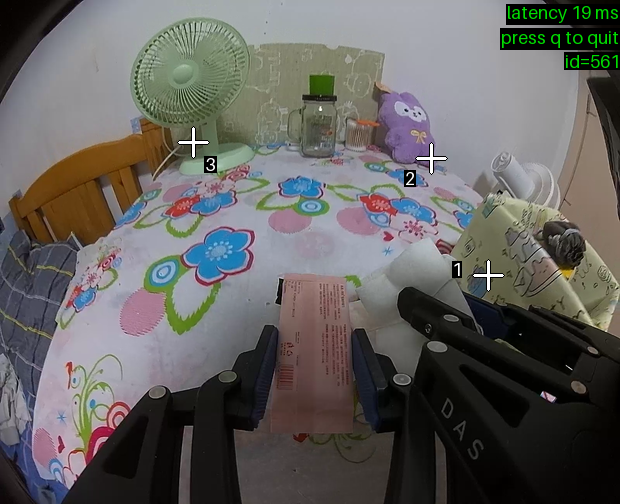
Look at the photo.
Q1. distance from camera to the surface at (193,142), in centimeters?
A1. 51.2

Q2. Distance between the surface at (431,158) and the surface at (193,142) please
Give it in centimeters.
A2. 60.9

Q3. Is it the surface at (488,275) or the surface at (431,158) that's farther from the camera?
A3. surface at (431,158)

